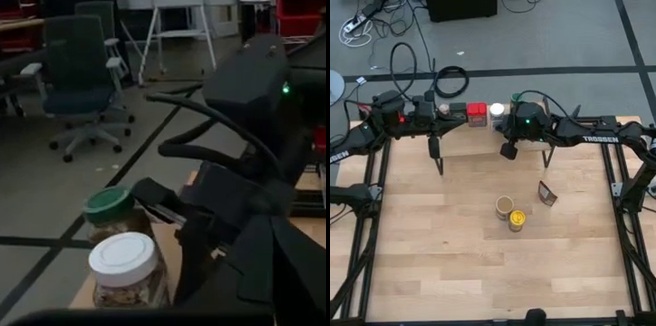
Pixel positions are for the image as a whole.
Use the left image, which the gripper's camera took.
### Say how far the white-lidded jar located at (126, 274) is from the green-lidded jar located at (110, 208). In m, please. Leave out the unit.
0.08

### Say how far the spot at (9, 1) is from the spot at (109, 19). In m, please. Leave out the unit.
1.93

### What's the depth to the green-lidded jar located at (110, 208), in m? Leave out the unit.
0.32

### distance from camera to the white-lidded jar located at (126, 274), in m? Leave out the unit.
0.25

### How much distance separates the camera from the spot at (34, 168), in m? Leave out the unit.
3.08

